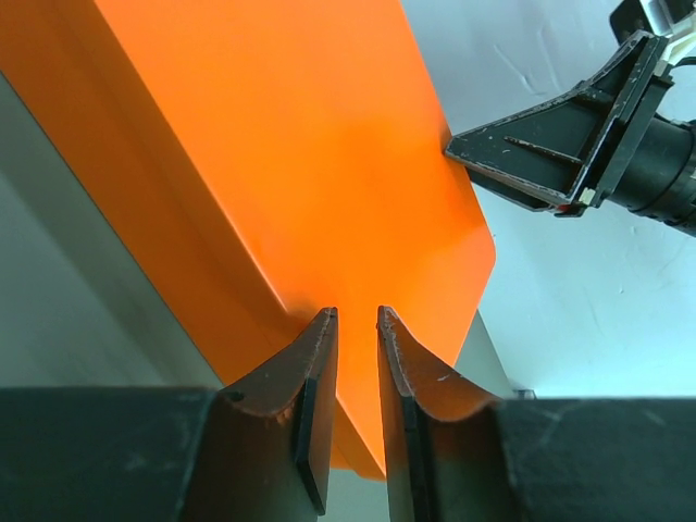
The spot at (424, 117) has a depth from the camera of 24.6 cm.
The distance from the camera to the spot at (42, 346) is 13.5 cm.
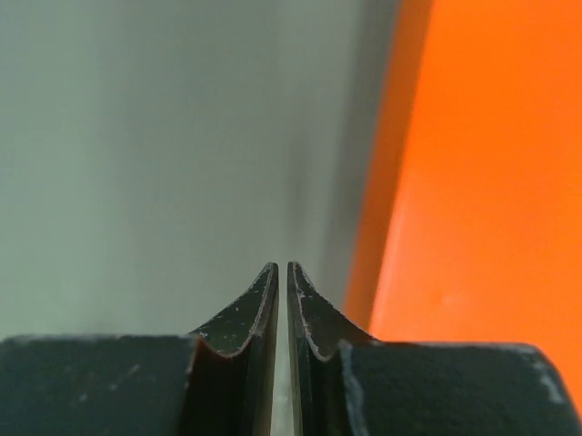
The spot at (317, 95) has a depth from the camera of 18.0 cm.
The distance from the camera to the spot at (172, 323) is 21.4 cm.
